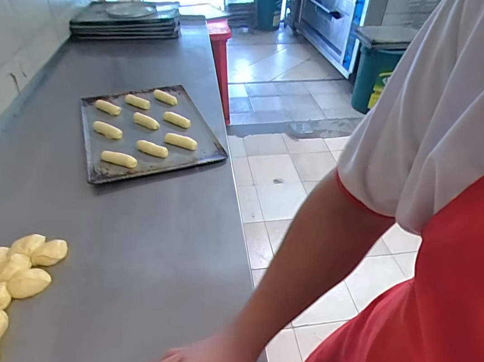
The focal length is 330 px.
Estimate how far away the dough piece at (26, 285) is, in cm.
54.1
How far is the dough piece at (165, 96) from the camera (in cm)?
104.5
